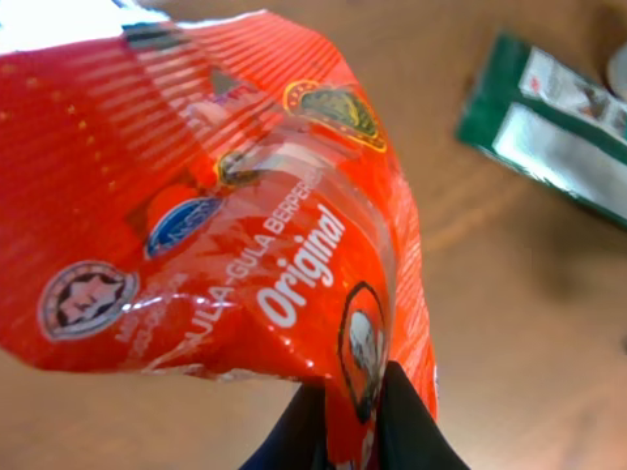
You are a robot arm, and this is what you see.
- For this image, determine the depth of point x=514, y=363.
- 35.1 centimetres
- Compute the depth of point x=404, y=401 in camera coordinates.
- 7.3 centimetres
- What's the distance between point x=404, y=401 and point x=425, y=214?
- 31.9 centimetres
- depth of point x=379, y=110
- 39.7 centimetres
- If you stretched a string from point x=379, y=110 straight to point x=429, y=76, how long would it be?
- 6.6 centimetres
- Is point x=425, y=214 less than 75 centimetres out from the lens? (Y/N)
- Y
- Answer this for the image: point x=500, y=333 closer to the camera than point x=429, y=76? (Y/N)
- Y
